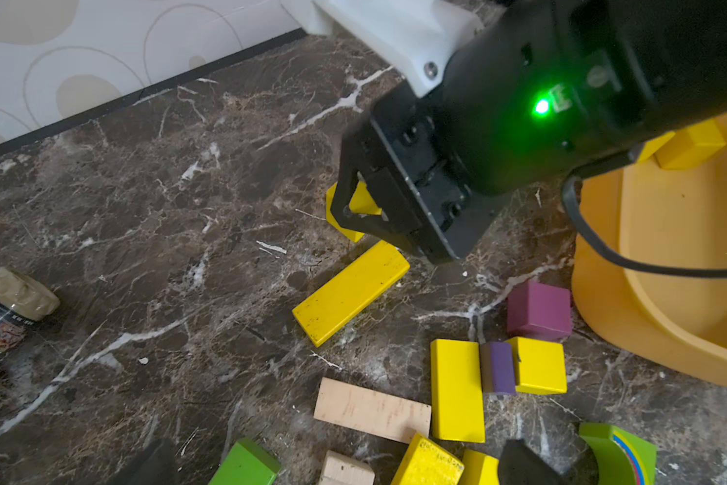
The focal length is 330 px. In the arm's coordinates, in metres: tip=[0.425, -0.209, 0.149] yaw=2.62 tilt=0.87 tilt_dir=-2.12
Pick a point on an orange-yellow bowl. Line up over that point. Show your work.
Orange-yellow bowl: pixel (683, 292)
Where the gripper would land: (332, 435)
Offset right in the picture: about 0.280 m
Offset up in the picture: about 0.095 m
Picture right, in the arm's axes = (cos(yaw), sin(yaw)) = (cos(2.62), sin(2.62)) = (-0.867, 0.498)
Picture up, in the arm's axes = (-sin(yaw), cos(yaw)) = (-0.498, -0.867)
Move = offset right * picture right + offset up * picture up = 0.280 * (-0.867, 0.498) + 0.095 * (-0.498, -0.867) = (-0.290, 0.057) m
Goal = tip + move = (0.425, -0.209) + (-0.290, 0.057) = (0.135, -0.152) m
Distance to move = sqrt((-0.290)^2 + 0.057^2) = 0.296 m
Lined up before moving (within 0.02 m)? 0.296 >= 0.02, so no
